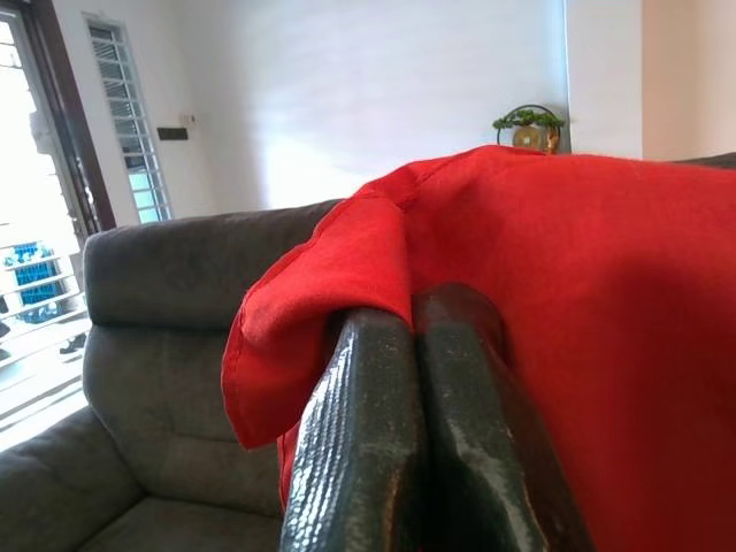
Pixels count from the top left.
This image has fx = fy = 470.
Along the optical axis, pixel (443, 185) is offset behind pixel (651, 247) by four centimetres.
From where the picture was taken, pixel (715, 399) is about eight centimetres away.
The nearer to the camera, of pixel (472, 159) and pixel (681, 213), is pixel (681, 213).
The camera's distance to pixel (500, 229) comes out to eleven centimetres.
The estimated depth of pixel (564, 255) from the camera is nine centimetres.
